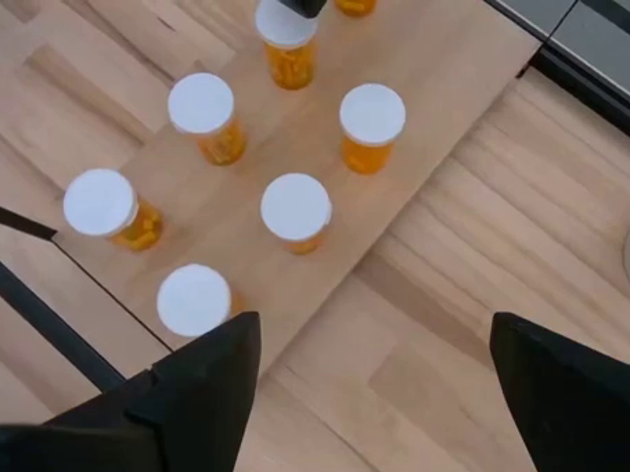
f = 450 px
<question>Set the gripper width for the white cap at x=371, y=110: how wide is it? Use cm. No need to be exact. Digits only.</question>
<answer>4</answer>
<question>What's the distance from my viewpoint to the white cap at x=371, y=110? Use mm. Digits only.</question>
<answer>312</answer>
